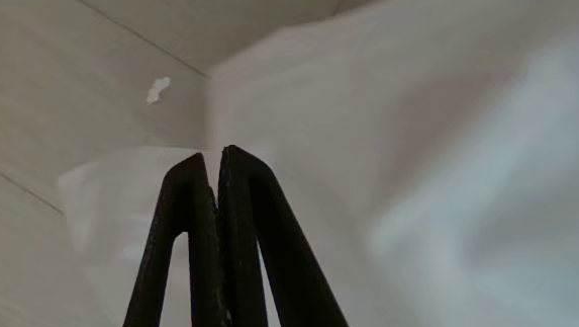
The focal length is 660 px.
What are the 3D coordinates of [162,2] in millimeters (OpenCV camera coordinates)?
(-124, -155, 633)

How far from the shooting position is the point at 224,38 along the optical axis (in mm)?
639

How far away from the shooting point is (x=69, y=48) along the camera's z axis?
63.0 cm

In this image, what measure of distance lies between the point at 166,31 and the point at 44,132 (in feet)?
0.51

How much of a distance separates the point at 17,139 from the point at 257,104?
0.24 m

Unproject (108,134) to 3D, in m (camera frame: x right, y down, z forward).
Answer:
(-0.179, -0.030, 0.636)

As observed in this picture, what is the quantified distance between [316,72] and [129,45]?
184mm

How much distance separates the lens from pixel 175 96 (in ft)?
2.10

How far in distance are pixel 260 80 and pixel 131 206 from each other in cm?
17.4

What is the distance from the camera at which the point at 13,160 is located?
634mm

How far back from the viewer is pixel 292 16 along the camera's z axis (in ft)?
2.11

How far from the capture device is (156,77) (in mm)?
637

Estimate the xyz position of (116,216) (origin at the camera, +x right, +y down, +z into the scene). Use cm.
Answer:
(-17.2, 5.1, 63.7)

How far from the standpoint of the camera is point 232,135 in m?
0.61

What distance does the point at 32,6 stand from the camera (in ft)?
2.05

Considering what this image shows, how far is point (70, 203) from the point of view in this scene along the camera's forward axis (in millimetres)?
638
